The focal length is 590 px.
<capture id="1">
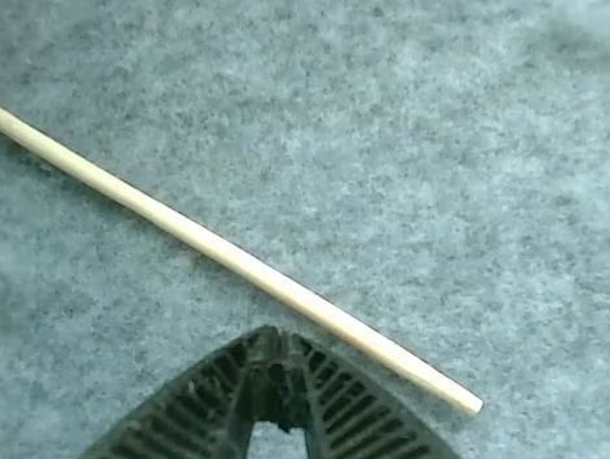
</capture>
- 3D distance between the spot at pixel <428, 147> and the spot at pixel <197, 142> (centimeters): 6.4
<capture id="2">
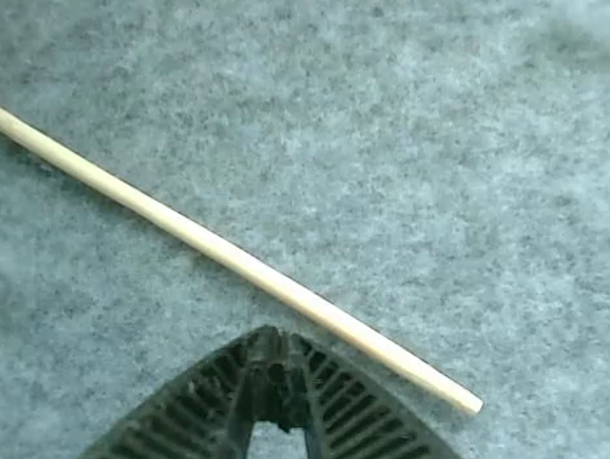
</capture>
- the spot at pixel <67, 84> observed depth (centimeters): 17.3
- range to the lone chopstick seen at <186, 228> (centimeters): 15.5
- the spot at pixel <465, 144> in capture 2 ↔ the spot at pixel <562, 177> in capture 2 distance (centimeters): 2.7
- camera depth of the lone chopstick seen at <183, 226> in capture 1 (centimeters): 15.6
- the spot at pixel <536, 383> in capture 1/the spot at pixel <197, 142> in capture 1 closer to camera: spot at pixel <536, 383> in capture 1
